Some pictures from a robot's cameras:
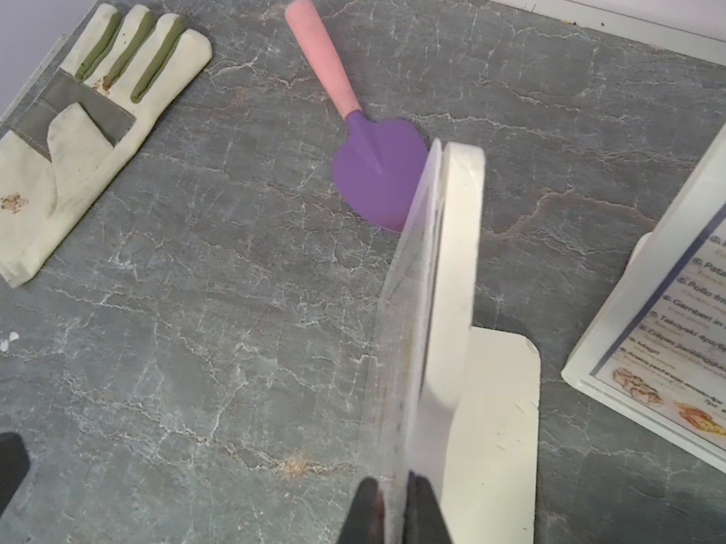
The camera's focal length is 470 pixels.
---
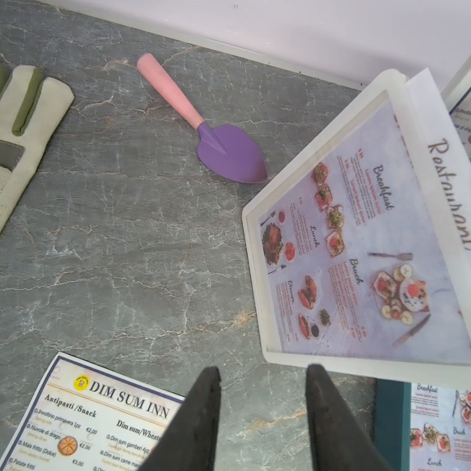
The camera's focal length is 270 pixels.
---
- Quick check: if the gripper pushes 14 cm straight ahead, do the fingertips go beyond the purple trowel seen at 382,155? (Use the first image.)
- no
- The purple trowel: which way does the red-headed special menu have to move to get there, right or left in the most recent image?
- left
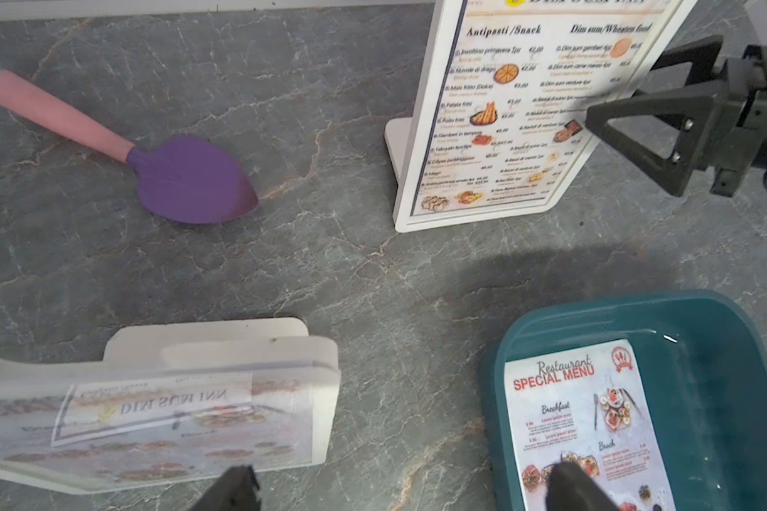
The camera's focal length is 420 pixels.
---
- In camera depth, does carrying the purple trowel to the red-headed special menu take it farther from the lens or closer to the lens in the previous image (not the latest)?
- closer
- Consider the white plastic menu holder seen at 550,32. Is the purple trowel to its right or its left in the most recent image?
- left
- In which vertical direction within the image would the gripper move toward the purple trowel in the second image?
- up
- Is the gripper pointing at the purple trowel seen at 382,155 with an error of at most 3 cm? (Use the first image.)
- yes
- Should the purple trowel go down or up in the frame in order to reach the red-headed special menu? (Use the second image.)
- down
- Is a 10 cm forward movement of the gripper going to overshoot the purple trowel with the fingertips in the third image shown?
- no
